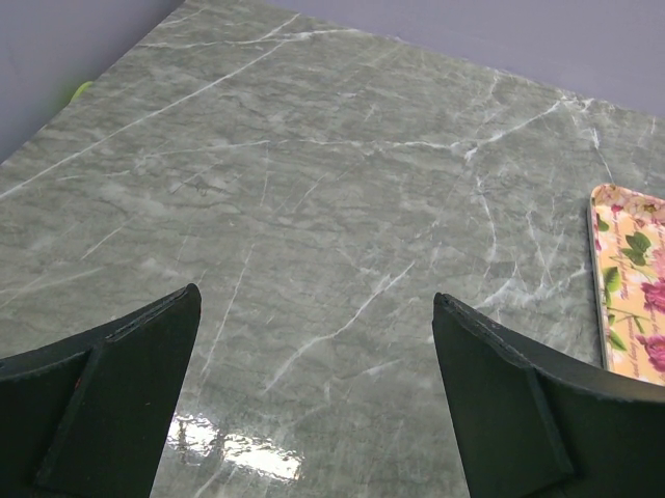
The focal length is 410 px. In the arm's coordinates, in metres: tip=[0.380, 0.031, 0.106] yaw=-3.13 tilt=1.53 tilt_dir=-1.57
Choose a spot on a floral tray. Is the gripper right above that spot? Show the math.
Floral tray: at (627, 218)
Spot straight below the gripper: (295, 383)
Offset right in the image ≈ 0.261 m
Offset up in the image ≈ 0.147 m
Image right, in the arm's axes = (cos(yaw), sin(yaw)) = (cos(-3.13), sin(-3.13)) = (-1.000, -0.012)
Image up, in the arm's axes = (-sin(yaw), cos(yaw)) = (0.012, -1.000)
Move = offset right * image right + offset up * image up = 0.261 * (-1.000, -0.012) + 0.147 * (0.012, -1.000) = (-0.259, -0.150) m
Goal = tip + move = (0.380, 0.031) + (-0.259, -0.150) = (0.121, -0.119) m
Length of the move = sqrt((-0.259)^2 + (-0.150)^2) = 0.299 m
Lined up (within 0.02 m)? 0.299 >= 0.02, so no
